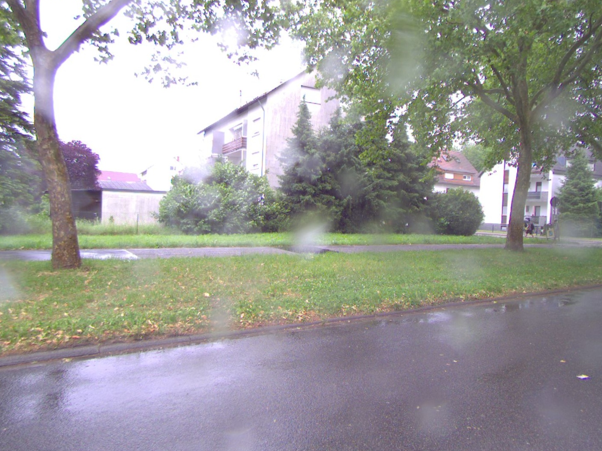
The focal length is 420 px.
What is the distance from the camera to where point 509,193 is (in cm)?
1638

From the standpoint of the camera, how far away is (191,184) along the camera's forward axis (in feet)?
79.8

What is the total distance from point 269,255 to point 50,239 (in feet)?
16.7

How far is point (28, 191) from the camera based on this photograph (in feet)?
69.8

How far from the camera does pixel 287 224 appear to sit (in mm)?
29542

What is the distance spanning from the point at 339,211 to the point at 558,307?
24338mm

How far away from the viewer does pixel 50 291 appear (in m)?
6.21

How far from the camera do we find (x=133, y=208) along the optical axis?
87.7ft

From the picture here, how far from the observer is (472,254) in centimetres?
1368

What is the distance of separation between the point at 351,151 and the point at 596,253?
17792 millimetres

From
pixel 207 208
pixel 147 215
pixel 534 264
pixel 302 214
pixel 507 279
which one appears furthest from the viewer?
pixel 302 214

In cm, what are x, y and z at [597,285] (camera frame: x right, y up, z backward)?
(721, -140, -1054)

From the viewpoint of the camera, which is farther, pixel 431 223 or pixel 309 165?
pixel 431 223

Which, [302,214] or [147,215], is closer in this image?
[147,215]

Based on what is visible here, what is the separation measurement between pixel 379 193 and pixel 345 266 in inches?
922

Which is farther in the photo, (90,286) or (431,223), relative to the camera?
(431,223)

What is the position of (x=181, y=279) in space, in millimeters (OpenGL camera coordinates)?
(-2196, -947, -7655)

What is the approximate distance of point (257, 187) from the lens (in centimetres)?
2705

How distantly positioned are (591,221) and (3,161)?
177ft

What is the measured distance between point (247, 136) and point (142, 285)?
103ft

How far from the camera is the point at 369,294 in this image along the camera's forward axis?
7189mm

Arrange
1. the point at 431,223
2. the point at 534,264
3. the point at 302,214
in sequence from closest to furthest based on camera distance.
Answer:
the point at 534,264 → the point at 302,214 → the point at 431,223

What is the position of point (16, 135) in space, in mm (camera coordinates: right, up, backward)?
(-13062, 3978, -18905)
